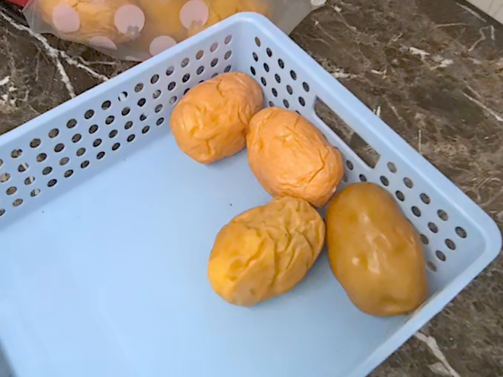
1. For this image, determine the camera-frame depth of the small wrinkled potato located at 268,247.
33.3 cm.
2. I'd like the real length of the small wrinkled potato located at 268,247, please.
8.7 cm.
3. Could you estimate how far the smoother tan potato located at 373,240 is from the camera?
33.4 cm.
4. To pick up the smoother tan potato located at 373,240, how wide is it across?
5.9 cm.
